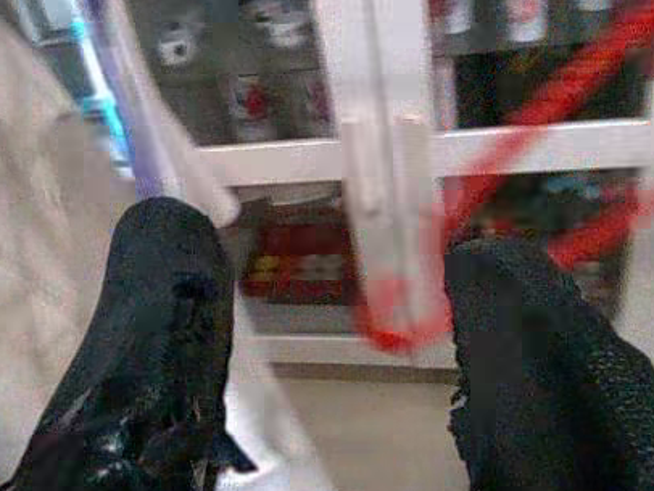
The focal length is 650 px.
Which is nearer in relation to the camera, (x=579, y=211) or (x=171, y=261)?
(x=171, y=261)

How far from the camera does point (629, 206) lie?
87.6cm

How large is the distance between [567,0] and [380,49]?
0.815 ft

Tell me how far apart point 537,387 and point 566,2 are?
840 millimetres

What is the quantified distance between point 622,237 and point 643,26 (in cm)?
29.6

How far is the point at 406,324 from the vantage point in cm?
102.7

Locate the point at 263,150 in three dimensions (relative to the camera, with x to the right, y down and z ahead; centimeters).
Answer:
(-8.9, -13.3, 89.7)

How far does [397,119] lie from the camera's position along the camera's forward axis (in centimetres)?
81.9

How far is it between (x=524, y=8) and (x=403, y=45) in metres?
0.146

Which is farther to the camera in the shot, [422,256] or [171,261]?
[422,256]

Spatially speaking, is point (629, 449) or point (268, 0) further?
point (268, 0)

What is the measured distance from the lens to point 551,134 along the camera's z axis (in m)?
0.820

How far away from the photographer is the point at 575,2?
2.654 ft

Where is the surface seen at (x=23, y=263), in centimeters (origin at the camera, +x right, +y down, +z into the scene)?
(-17.7, 1.0, 37.1)

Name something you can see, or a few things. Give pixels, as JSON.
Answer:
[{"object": "red hanger", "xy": [546, 90]}]

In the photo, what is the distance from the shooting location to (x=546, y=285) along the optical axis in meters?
0.084

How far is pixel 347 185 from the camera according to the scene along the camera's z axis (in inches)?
34.75

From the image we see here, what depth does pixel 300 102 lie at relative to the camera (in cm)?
95.2
